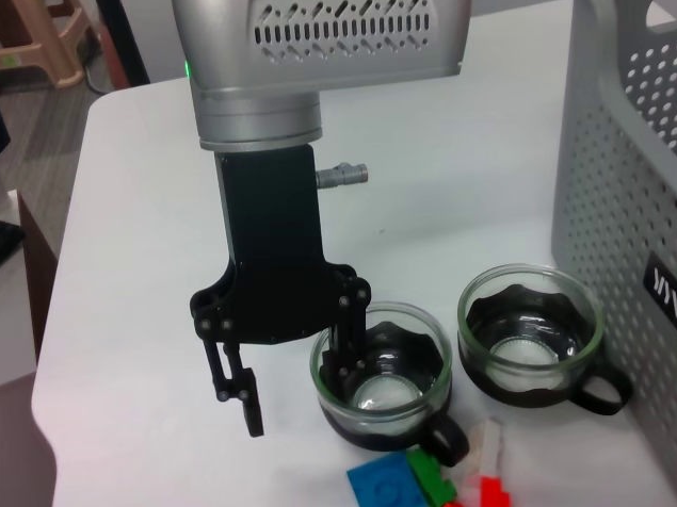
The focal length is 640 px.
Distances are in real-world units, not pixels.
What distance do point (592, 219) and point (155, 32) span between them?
59.9 cm

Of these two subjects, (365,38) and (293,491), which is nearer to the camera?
(365,38)

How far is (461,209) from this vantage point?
48.7cm

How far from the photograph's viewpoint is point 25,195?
6.348ft

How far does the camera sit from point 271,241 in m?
0.27

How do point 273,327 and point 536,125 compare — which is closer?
point 273,327

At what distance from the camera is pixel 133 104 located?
66.9 centimetres

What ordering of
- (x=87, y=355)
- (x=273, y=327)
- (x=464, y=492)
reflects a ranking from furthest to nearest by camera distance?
(x=87, y=355) > (x=464, y=492) > (x=273, y=327)

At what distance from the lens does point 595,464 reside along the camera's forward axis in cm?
33.3

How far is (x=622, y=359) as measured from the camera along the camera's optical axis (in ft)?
1.11

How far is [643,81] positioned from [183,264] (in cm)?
33.6

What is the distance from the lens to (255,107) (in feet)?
0.81

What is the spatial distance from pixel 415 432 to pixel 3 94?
8.374 ft

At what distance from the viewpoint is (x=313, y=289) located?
11.34 inches

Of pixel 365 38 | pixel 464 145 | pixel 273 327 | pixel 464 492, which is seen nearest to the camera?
pixel 365 38

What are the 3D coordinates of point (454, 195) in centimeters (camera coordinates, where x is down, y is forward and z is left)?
(-4.5, 50.0, -9.0)

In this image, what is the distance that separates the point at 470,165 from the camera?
523 mm

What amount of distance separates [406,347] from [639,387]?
123mm

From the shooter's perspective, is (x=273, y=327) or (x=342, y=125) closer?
(x=273, y=327)

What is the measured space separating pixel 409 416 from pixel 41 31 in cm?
238.1

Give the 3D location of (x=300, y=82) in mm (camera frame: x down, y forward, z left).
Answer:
(-64, 241, 14)

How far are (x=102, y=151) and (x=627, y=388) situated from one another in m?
0.49

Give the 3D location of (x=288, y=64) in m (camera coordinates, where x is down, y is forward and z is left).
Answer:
(-0.069, 0.237, 0.018)
